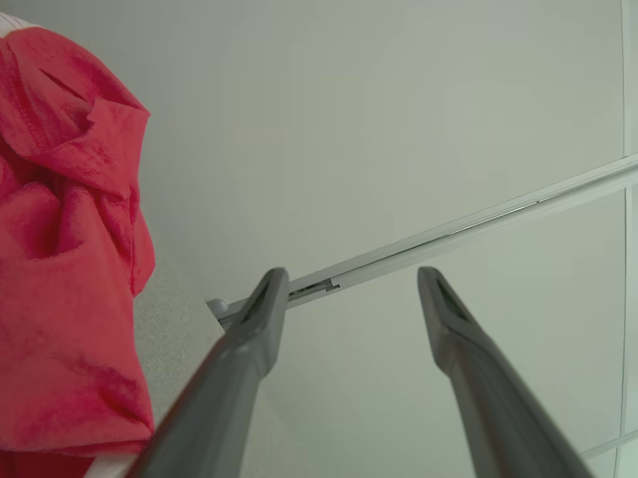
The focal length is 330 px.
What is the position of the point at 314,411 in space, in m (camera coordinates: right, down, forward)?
(-0.012, 0.491, 0.915)

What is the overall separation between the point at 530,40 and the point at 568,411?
1.065m

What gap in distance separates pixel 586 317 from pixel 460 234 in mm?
474

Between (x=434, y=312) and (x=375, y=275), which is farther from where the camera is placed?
(x=375, y=275)

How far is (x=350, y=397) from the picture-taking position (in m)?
0.904

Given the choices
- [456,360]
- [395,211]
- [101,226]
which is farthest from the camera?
[395,211]

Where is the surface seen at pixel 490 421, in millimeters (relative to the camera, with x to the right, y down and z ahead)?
(32, 34, 56)

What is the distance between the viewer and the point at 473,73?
24.63 inches

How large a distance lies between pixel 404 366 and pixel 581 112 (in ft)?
2.481

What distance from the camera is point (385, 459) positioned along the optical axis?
3.263 feet

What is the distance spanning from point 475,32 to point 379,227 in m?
0.425

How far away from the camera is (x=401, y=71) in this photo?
626mm

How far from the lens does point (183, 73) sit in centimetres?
62.6

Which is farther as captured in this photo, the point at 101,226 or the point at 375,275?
the point at 375,275

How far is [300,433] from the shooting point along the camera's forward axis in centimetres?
93.9

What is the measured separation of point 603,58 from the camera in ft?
2.006

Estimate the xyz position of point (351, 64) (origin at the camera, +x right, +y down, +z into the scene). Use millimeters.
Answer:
(62, -329, 622)

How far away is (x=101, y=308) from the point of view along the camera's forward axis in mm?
141

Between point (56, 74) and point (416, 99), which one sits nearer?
point (56, 74)

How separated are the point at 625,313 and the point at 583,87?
0.641m

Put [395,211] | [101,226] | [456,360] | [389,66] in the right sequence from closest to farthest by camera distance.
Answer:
1. [456,360]
2. [101,226]
3. [389,66]
4. [395,211]

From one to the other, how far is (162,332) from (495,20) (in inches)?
29.44

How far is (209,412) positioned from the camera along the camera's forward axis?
65 millimetres
